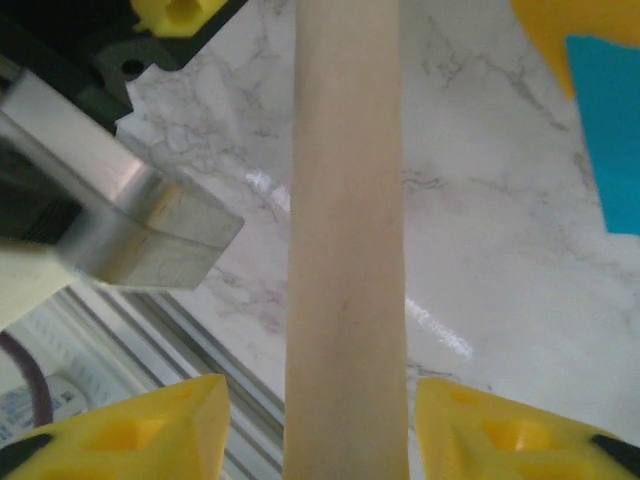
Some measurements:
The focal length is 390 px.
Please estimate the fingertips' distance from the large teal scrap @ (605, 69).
roughly 15.8 cm
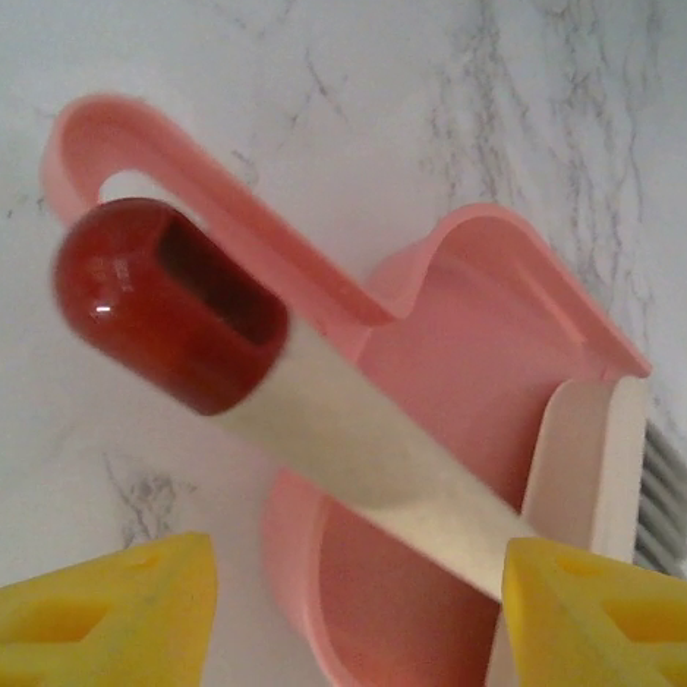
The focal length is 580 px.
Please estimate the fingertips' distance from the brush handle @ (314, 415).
roughly 2.5 cm
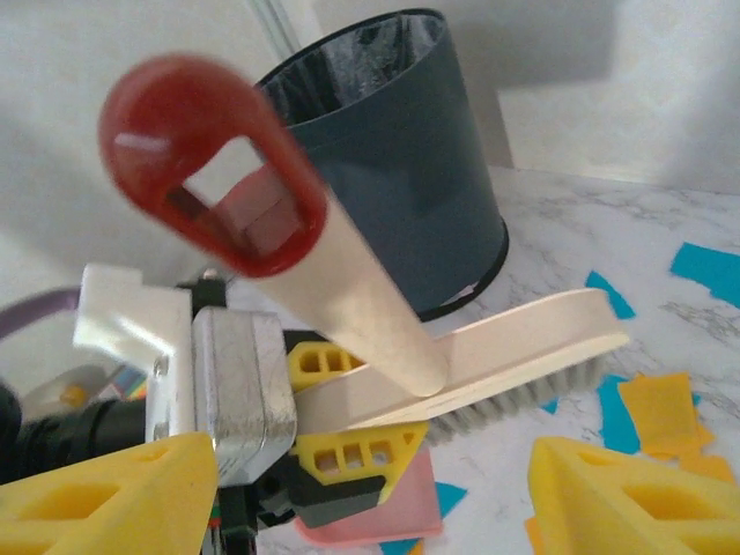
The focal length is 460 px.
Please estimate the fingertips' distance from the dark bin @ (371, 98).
roughly 31.4 cm
